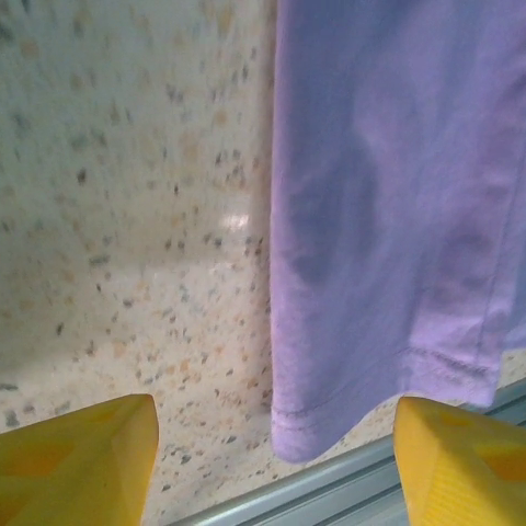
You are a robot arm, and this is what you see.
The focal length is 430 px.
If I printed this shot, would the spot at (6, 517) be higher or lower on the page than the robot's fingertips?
In the shot, the spot at (6, 517) appears lower than the robot's fingertips.
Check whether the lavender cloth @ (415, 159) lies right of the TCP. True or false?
true
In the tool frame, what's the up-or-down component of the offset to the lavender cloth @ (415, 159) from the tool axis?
About 41 millimetres up.
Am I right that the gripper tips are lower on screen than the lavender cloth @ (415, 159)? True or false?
True.
